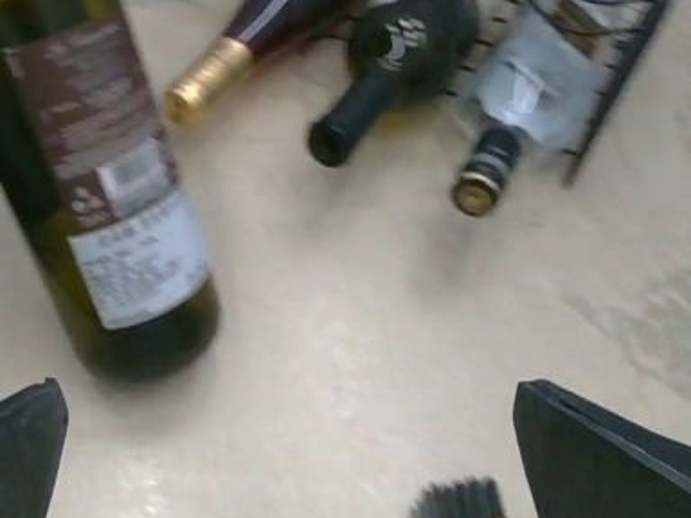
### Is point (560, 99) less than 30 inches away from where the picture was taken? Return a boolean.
true

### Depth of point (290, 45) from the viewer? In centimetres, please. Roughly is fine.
57 centimetres

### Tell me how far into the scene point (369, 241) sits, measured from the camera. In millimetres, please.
476 millimetres

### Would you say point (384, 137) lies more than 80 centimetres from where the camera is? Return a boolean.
false

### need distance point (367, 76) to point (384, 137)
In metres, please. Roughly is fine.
0.07 metres

